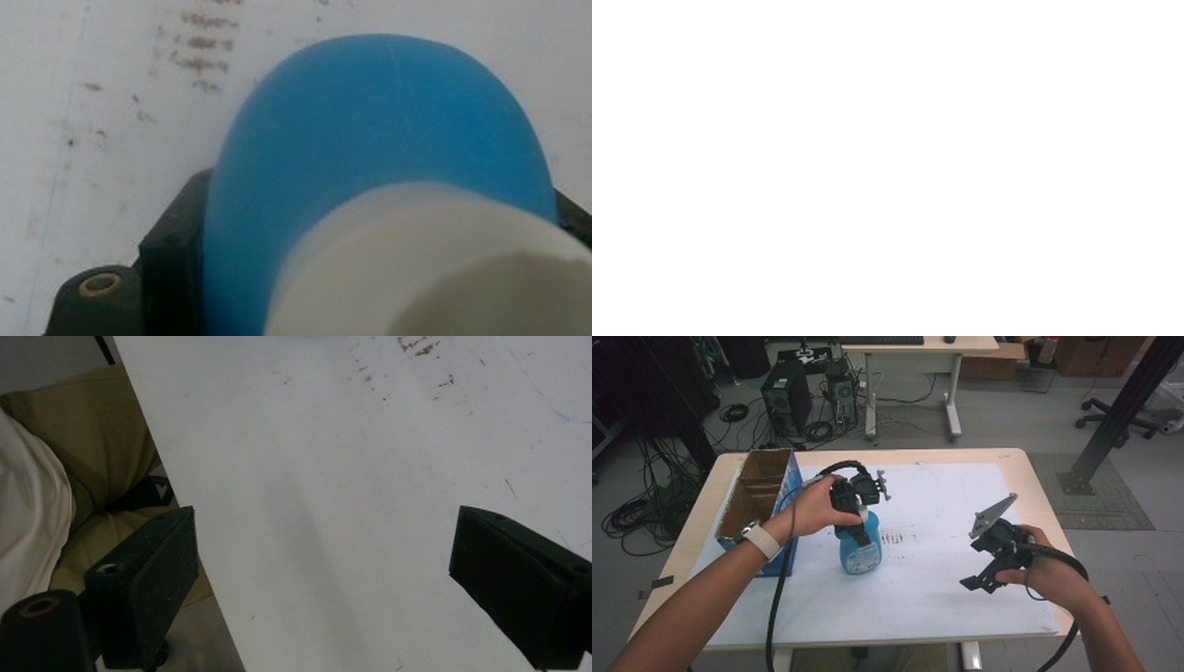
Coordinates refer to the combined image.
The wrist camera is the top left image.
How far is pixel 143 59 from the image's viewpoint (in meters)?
0.24

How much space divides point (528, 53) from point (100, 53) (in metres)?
0.22

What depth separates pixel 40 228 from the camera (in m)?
0.25

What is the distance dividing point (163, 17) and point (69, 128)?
0.08 m

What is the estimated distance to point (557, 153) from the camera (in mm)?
240

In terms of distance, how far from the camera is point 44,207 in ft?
0.81

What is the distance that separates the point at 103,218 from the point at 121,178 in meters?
0.02

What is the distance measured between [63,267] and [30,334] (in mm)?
44

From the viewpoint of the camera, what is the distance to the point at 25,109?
241 millimetres

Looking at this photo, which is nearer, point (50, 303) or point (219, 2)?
point (219, 2)

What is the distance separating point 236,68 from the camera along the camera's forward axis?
23.7cm

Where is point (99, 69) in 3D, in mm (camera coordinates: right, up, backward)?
(-102, 51, -238)

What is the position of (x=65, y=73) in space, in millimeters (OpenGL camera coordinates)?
(-119, 49, -239)

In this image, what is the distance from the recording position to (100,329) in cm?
6.4

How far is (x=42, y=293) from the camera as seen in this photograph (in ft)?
0.83

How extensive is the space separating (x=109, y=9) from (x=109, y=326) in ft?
0.69

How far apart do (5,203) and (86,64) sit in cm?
8.7

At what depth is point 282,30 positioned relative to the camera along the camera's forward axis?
0.768 feet

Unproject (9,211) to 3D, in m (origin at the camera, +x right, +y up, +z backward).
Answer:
(-0.153, -0.023, -0.248)
